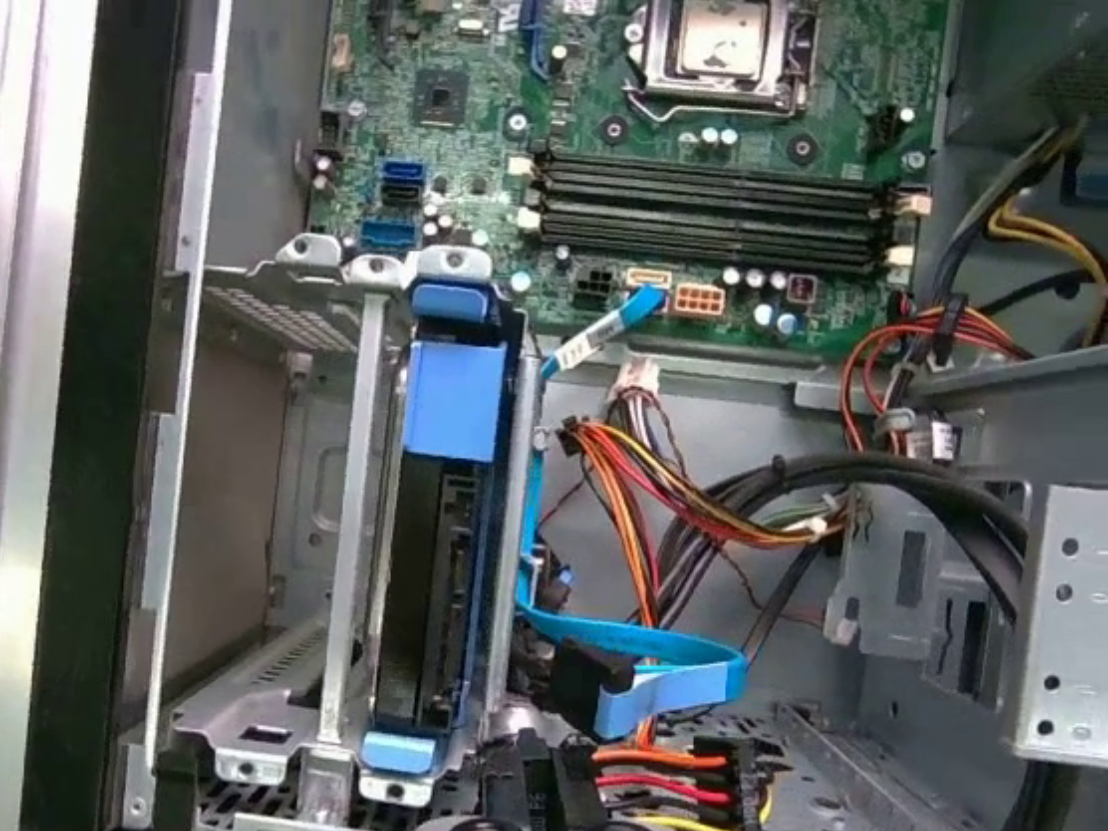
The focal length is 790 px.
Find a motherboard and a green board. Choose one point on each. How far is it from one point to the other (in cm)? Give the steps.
Motherboard: at (720, 150), depth: about 31.7 cm
Green board: at (879, 44), depth: about 31.2 cm
Offset in the image plane: about 7.5 cm
Depth offset = 31.7 - 31.2 = 0.5 cm
Total distance = sqrt(offset in the image plane^2 + depth offset^2) = sqrt(7.5^2 + 0.5^2) = 7.5 cm
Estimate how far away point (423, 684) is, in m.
0.190
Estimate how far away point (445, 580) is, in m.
0.190
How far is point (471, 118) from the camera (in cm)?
32.3
